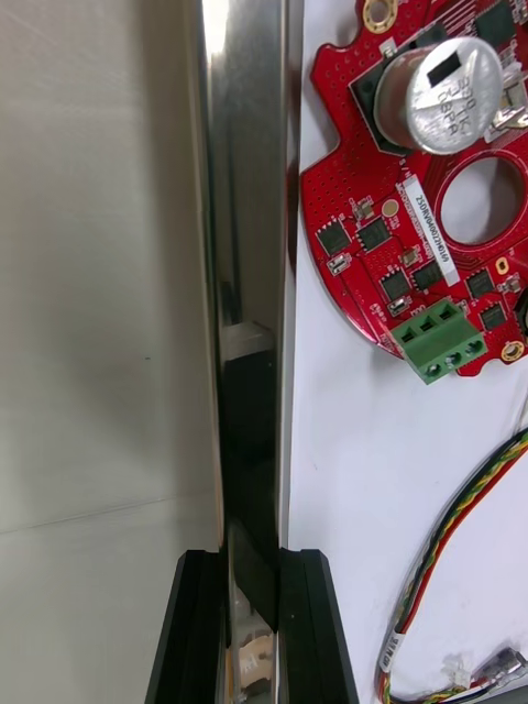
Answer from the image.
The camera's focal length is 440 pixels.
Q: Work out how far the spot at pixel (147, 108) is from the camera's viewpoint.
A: About 0.083 m.
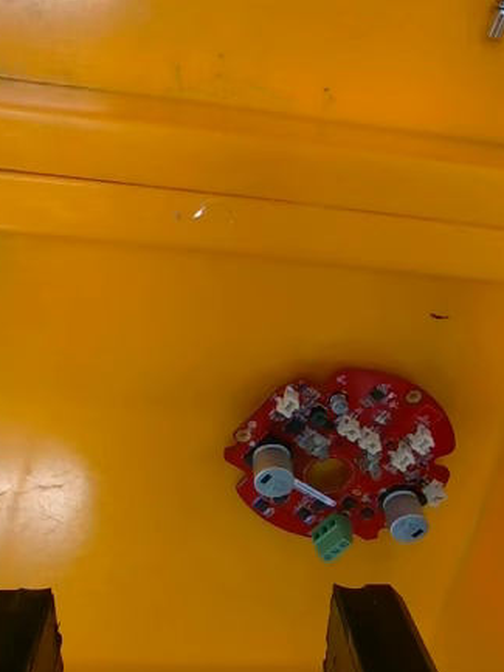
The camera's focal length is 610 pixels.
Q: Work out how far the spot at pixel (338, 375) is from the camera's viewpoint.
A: About 0.239 m.
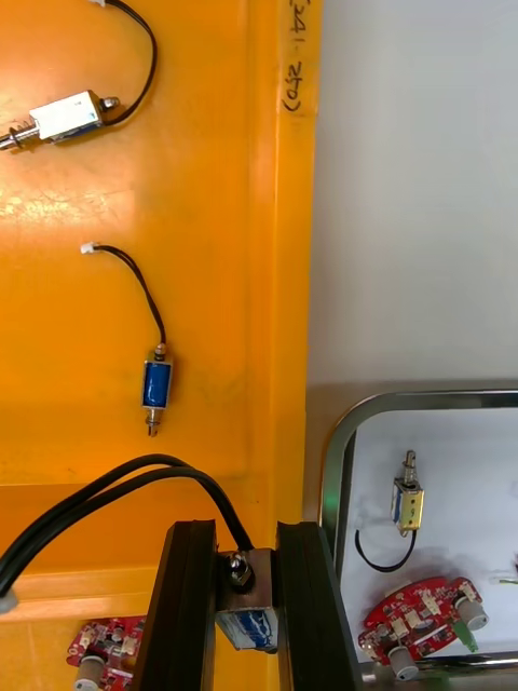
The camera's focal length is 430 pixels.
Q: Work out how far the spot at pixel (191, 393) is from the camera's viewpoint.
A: About 0.251 m.
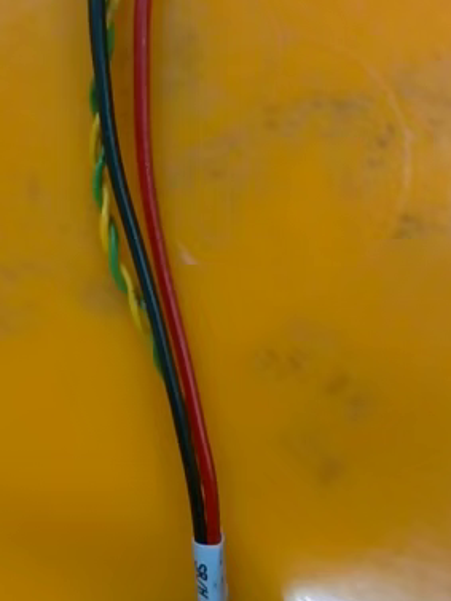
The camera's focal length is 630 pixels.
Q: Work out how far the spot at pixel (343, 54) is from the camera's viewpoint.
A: About 0.077 m.
